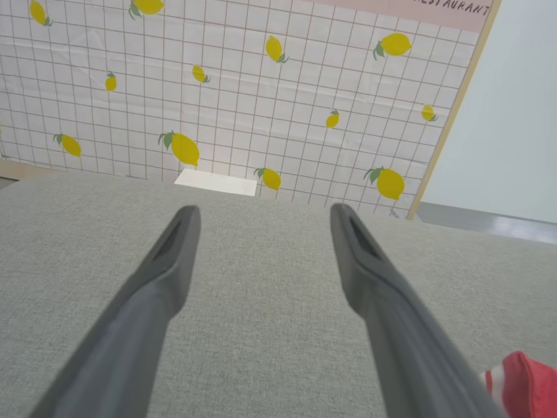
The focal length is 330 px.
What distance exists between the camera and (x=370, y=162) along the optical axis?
0.936 meters

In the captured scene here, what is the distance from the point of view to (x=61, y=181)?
0.404 meters

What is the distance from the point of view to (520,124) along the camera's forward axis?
3.368 feet

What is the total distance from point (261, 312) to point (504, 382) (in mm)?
167

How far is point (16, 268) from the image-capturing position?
260 mm

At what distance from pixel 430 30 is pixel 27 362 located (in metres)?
0.928

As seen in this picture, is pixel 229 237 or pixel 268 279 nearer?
pixel 268 279

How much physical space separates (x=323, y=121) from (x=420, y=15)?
325mm

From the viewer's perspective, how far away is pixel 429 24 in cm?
76.1

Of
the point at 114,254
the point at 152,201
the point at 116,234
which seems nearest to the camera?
the point at 114,254

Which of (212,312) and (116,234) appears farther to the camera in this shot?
(116,234)

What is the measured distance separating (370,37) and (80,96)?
777 mm

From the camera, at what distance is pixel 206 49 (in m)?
0.784

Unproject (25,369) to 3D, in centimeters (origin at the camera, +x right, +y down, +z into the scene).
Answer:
(-15.9, 10.2, 19.3)

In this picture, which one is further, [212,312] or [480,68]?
[480,68]

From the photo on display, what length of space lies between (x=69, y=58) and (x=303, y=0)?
617 mm

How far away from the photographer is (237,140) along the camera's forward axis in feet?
2.977

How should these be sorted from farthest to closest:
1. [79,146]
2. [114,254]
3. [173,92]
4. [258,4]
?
[79,146] > [173,92] > [258,4] > [114,254]

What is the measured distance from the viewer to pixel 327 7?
74.0cm

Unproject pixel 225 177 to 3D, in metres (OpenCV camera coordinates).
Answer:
(-0.156, -0.094, 0.957)

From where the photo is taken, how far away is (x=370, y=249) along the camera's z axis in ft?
0.294

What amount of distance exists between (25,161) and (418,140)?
1177mm

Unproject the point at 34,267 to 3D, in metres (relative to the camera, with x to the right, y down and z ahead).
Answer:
(-0.209, 0.051, 0.264)
